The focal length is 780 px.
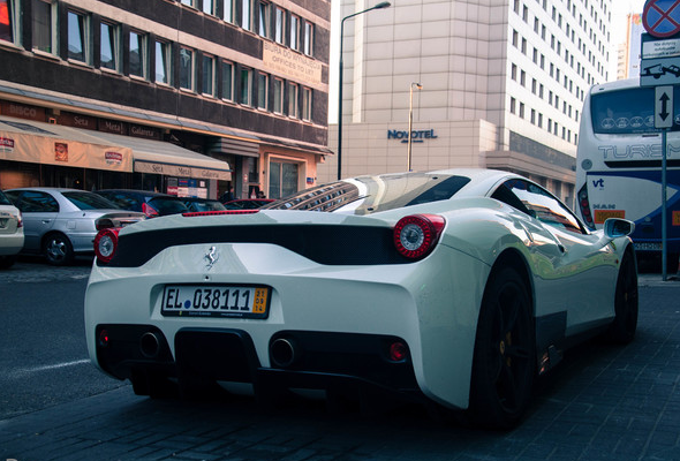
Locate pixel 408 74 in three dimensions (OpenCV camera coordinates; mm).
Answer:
(5234, -11914, 59408)

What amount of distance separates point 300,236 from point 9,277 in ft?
34.0

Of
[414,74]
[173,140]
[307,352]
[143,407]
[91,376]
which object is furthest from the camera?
[414,74]

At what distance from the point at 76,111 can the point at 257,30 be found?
1178cm

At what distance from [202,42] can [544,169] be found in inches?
1603

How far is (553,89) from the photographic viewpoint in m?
70.1

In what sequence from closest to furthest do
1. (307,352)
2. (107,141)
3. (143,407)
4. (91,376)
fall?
(307,352), (143,407), (91,376), (107,141)

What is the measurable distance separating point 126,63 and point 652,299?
2165 cm

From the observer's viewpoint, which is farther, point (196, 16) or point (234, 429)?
point (196, 16)

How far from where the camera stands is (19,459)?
3.29 meters

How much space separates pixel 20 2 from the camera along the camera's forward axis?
2239cm

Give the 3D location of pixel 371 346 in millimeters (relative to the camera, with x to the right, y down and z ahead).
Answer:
(127, 465, 3118)

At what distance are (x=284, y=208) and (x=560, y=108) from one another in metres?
72.8

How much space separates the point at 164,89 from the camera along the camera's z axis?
2859 centimetres

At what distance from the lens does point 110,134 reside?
25.8 metres

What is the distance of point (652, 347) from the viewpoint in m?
5.87

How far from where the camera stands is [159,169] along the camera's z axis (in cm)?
2548

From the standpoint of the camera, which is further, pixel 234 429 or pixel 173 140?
pixel 173 140

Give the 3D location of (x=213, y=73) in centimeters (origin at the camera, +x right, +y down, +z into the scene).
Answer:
(-509, -634, 3148)

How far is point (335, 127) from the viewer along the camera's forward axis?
6243 centimetres

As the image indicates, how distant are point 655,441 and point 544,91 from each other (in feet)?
222

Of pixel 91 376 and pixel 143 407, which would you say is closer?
pixel 143 407

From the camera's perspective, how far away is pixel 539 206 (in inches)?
189
